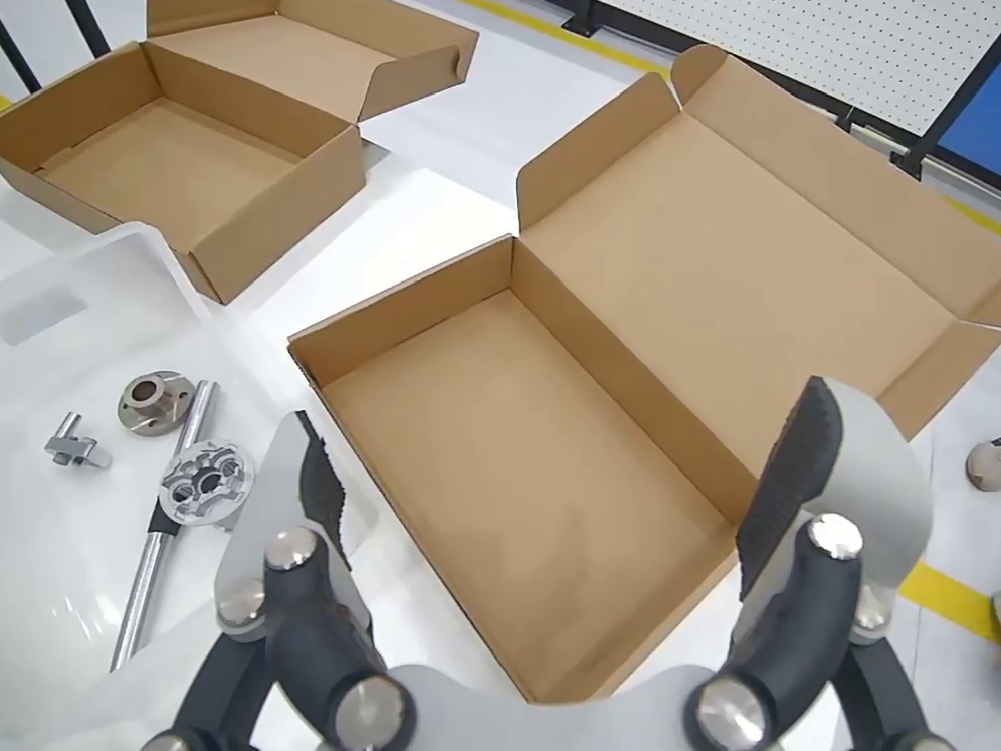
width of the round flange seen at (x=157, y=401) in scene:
0.047m
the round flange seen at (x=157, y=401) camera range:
0.354m
